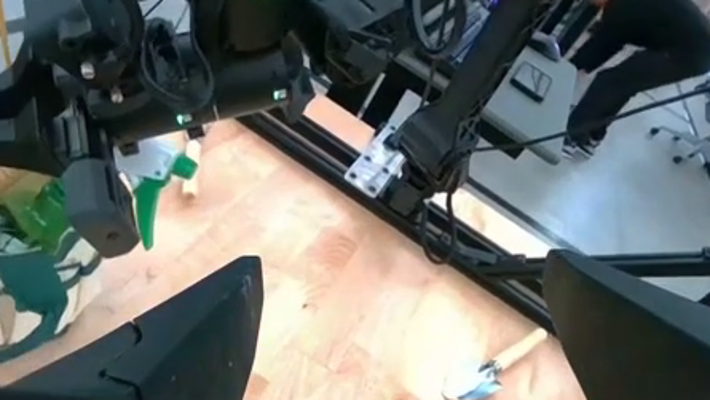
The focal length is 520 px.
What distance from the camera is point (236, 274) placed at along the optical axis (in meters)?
0.094

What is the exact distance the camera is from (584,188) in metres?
3.201

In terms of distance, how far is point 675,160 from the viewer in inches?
173.53

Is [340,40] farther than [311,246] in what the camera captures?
No

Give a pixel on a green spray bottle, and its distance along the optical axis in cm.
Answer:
(40, 214), 31.8 cm

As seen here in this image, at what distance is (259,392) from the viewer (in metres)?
0.448

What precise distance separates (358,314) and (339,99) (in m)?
0.564

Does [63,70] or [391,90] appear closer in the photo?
[63,70]

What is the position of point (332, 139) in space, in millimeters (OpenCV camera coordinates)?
(-32, -87, 733)

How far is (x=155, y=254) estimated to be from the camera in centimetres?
49.7

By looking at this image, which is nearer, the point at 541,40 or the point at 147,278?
the point at 147,278

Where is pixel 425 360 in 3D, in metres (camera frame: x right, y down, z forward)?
(0.074, 0.170, 0.553)

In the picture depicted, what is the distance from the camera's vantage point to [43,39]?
0.241 m

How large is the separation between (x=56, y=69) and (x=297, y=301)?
0.326m

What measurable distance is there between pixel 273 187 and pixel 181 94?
36.2 centimetres

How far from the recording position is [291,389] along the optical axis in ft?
1.518

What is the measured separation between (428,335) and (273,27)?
16.21 inches

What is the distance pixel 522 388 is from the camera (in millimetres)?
588
